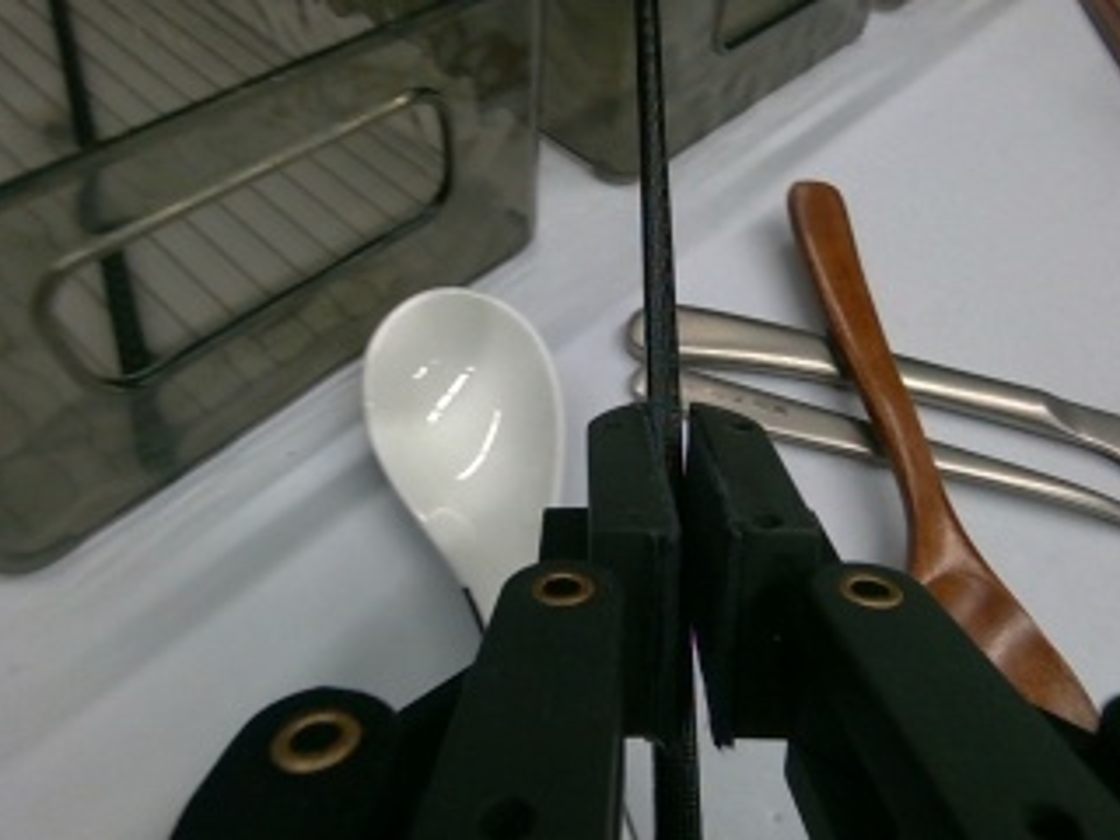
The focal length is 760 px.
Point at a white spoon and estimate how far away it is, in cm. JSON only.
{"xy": [460, 372], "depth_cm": 17.2}
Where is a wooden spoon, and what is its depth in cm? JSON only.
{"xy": [943, 565], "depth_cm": 15.6}
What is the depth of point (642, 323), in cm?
19.7
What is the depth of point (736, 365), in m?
0.195
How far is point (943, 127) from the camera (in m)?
0.270
